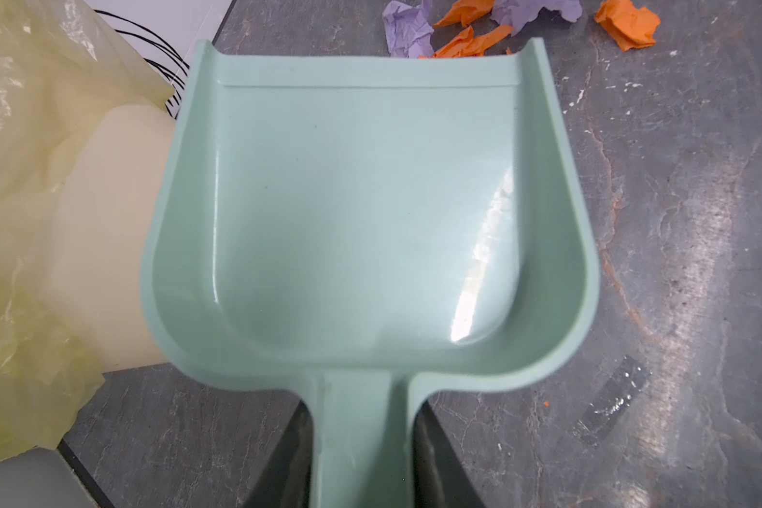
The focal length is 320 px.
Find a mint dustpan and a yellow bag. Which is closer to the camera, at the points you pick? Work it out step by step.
Mint dustpan: at (369, 265), depth ≈ 12.6 cm
Yellow bag: at (18, 68), depth ≈ 15.0 cm
Depths: 12.6 < 15.0
Answer: mint dustpan
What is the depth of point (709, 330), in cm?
23.5
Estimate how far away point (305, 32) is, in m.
0.462
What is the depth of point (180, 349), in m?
0.091
